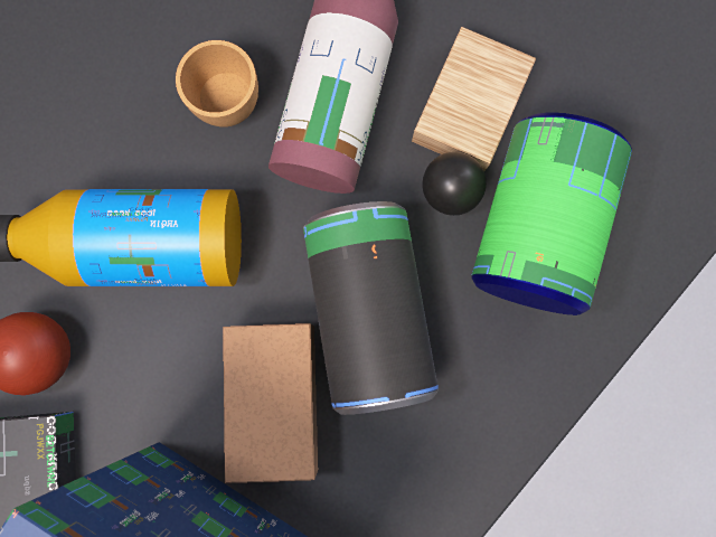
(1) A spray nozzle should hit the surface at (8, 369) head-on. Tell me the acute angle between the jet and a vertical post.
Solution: 22°.
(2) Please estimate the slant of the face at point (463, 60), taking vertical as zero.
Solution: 90°.
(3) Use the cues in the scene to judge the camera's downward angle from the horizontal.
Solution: 83°.
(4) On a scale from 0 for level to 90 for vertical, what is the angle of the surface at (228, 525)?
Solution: 90°.
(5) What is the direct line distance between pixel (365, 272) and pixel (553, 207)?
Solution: 12 centimeters.
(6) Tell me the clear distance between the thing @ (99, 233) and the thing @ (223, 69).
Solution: 5 centimeters.
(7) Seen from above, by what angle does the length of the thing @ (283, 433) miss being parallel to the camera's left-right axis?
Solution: 88°.
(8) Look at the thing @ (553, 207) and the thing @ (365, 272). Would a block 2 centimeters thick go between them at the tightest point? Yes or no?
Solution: Yes.
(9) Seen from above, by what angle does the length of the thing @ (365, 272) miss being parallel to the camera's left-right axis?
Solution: 80°.
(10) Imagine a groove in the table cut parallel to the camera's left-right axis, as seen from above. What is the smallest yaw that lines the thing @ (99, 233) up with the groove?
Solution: 0°.
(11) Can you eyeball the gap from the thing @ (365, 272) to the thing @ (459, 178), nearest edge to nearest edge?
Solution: 2 centimeters.
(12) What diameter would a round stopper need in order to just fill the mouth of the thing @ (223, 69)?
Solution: 5 centimeters.
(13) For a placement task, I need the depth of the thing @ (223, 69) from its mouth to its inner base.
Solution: 3 centimeters.
